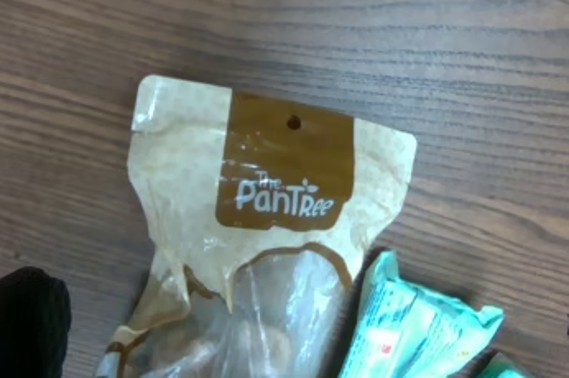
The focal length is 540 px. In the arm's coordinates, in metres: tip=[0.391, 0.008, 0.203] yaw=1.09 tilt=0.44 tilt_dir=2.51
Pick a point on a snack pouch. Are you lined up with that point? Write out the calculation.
Snack pouch: at (273, 184)
Going straight down, the gripper lands at: (287, 176)
Error right in the picture: about -0.006 m
Error up in the picture: about -0.003 m
Picture right, in the arm's axes = (cos(yaw), sin(yaw)) = (cos(1.09), sin(1.09)) = (0.462, 0.887)
Picture up, in the arm's axes = (-sin(yaw), cos(yaw)) = (-0.887, 0.462)
Move = error right * picture right + error up * picture up = -0.006 * (0.462, 0.887) + (-0.003) * (-0.887, 0.462) = (0.000, -0.007) m
Target = tip + move = (0.391, 0.008) + (0.000, -0.007) = (0.391, 0.001) m
Distance to move = sqrt(0.000^2 + (-0.007)^2) = 0.007 m
Lined up (within 0.02 m)? 0.007 < 0.02, so yes
